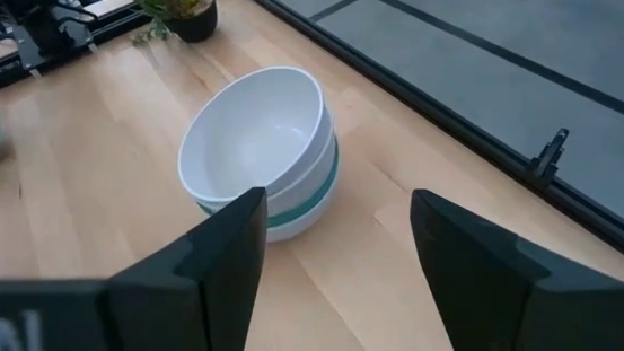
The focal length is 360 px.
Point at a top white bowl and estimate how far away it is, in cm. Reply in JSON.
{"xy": [251, 147], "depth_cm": 38.9}
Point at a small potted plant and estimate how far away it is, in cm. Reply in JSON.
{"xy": [181, 7], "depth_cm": 61.2}
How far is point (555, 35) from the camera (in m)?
1.952
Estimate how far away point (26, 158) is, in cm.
52.9
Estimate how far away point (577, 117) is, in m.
1.580
